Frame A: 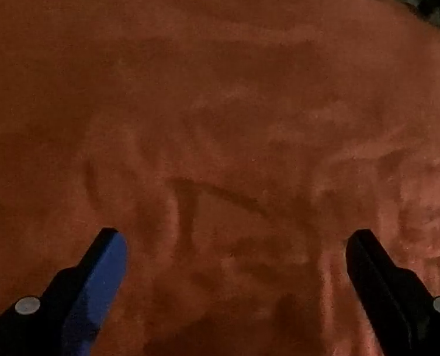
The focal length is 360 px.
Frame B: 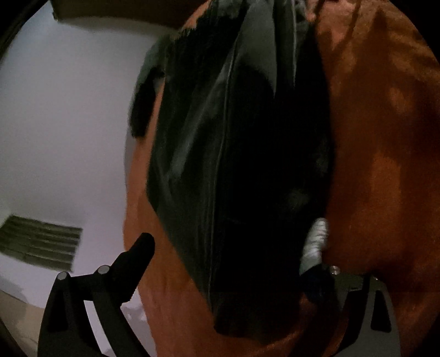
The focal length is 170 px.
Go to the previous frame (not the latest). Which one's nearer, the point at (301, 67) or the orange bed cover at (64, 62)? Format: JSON {"answer": "orange bed cover at (64, 62)"}
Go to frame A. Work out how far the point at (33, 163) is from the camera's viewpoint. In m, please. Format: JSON {"answer_m": 0.31}
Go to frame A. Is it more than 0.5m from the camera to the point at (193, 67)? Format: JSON {"answer": false}
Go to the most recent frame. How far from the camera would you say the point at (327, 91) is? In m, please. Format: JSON {"answer_m": 0.11}
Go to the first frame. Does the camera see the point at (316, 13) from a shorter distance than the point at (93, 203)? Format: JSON {"answer": false}
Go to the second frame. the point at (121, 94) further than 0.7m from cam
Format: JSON {"answer": true}
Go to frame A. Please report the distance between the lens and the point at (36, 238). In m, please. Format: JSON {"answer_m": 0.29}
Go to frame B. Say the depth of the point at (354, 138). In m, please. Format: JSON {"answer_m": 0.09}
